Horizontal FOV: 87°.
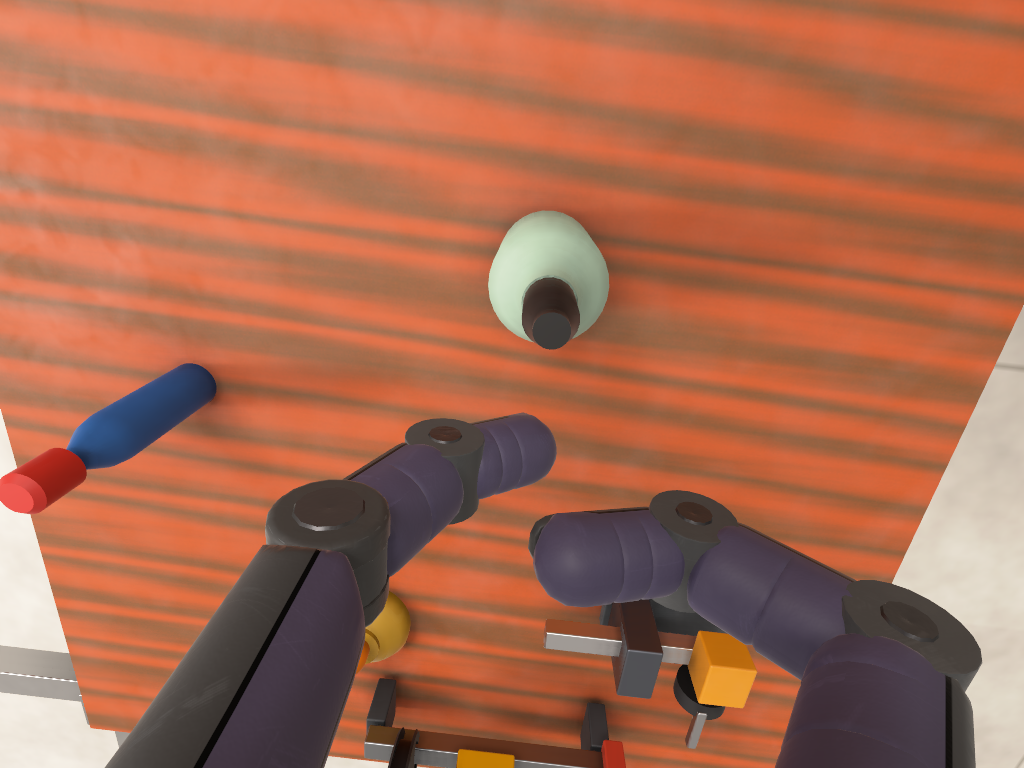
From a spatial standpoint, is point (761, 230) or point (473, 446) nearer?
point (473, 446)

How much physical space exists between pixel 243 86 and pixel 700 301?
1.126ft

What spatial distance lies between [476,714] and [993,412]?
129.3cm

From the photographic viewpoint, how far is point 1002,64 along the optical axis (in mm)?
331

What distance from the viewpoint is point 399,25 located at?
0.338 m

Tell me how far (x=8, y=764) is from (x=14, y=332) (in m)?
2.327

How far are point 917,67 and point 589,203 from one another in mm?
212

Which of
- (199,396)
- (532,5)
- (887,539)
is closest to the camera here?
(532,5)

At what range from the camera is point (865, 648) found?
2.93 inches

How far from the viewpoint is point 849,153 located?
1.160ft

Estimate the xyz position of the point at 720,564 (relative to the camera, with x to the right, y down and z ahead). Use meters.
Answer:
(0.035, 0.030, 0.092)

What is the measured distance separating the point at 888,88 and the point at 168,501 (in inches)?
24.87

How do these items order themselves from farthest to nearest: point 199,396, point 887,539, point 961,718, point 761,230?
point 887,539 > point 199,396 > point 761,230 > point 961,718

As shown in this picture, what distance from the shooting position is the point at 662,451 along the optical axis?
17.41 inches

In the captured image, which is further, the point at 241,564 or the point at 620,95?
the point at 241,564

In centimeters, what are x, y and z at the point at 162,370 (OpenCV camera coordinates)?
(-28.1, -1.1, 43.6)

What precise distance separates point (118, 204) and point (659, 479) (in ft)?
1.507

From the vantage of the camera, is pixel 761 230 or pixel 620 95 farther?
pixel 761 230

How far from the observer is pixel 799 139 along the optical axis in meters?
0.352

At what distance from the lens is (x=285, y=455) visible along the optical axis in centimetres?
46.0

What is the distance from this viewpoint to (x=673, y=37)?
1.096 feet

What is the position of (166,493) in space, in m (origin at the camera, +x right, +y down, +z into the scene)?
(-0.307, 0.097, 0.481)

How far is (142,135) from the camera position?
370mm
